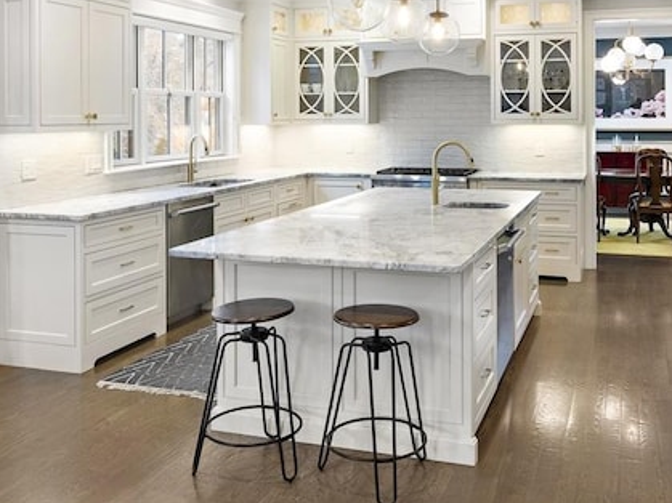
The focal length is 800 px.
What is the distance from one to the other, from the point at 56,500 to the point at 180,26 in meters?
4.40

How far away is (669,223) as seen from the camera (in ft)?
33.9

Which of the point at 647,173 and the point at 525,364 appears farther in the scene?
the point at 647,173

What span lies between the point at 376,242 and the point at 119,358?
2.15 meters

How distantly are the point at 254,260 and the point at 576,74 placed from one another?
4.75m

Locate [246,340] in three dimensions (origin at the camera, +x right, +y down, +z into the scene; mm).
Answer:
(-342, 340, 3134)

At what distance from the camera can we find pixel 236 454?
339 centimetres

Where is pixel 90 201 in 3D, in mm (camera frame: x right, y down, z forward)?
(-1545, -323, 5205)

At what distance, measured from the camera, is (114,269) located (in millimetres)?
4864

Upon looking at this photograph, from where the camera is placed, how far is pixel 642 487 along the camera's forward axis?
2.95m

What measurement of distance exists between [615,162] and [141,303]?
7.29 m

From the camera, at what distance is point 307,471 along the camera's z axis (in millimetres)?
3203

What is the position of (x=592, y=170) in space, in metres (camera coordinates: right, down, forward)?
(2.41, -0.76, 7.35)

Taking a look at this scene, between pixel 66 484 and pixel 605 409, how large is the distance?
240 centimetres

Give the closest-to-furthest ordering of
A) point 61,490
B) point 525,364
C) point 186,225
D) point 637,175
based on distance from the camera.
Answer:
point 61,490, point 525,364, point 186,225, point 637,175

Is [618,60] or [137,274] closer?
[137,274]

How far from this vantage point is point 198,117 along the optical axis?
692 centimetres

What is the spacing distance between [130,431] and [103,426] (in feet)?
0.52

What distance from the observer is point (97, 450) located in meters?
3.47

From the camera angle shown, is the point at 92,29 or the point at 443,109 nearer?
the point at 92,29

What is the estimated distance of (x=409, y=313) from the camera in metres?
3.08

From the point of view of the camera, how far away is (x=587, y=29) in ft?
23.8

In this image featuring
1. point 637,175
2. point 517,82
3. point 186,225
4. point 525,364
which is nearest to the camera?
point 525,364
